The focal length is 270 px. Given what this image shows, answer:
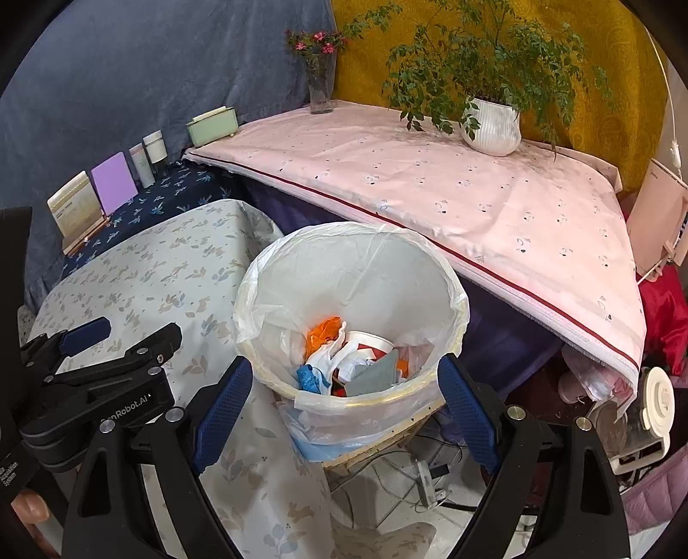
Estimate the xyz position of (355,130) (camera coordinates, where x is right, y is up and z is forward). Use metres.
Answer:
(0.028, 0.457, 0.669)

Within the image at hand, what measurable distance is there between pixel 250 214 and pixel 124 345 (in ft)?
1.222

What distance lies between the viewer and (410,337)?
0.414 meters

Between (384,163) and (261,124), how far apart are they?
728 mm

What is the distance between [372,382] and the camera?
0.319 metres

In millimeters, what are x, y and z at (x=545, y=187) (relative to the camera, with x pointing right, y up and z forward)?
(406, 208, 401)

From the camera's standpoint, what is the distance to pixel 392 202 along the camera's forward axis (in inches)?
13.74

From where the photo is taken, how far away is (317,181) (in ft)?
1.366

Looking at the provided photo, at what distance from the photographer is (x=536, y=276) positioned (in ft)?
0.786

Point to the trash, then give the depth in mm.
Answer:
[348, 361], 380 mm

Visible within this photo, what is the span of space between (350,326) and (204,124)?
87.9 centimetres

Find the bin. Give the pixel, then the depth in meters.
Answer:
(458, 301), 0.255 meters

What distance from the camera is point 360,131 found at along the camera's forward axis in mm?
651

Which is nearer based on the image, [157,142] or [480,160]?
[480,160]

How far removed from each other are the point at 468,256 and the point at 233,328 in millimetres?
273

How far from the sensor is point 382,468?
735 millimetres

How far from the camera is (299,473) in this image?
0.188 meters

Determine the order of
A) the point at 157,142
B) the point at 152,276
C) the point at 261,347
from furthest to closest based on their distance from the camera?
1. the point at 157,142
2. the point at 152,276
3. the point at 261,347

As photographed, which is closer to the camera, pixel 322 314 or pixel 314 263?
pixel 314 263
